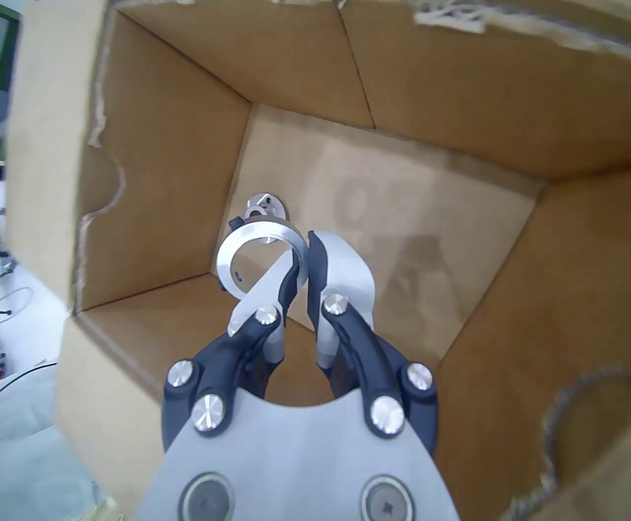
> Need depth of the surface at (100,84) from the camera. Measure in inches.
5.5 in
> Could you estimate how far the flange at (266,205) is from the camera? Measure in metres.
0.259 m
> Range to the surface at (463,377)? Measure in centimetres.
16.9 cm
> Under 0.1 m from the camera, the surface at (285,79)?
no
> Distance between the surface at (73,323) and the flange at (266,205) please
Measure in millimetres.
199 mm
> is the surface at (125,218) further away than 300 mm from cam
no
